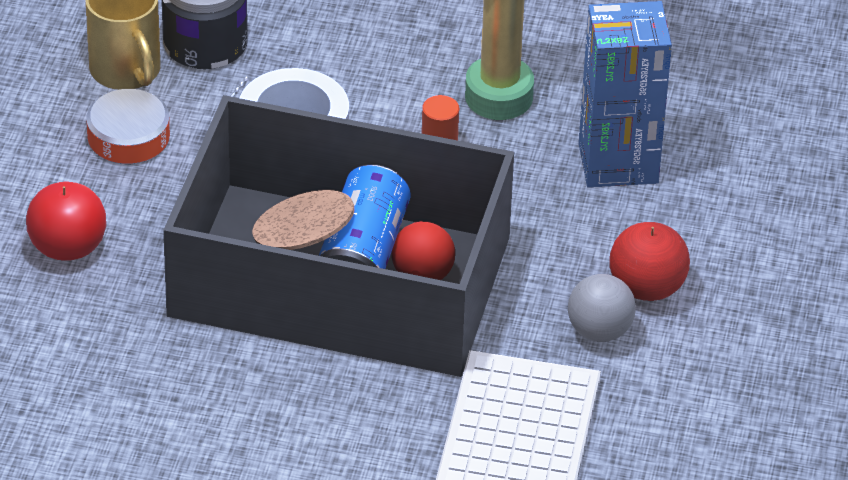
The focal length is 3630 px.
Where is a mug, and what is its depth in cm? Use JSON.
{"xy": [123, 42], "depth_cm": 376.9}
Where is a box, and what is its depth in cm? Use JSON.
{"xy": [624, 93], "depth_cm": 363.9}
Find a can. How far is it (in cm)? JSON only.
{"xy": [128, 126], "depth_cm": 372.6}
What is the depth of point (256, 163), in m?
3.682
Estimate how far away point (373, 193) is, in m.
3.578
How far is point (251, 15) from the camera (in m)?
3.905
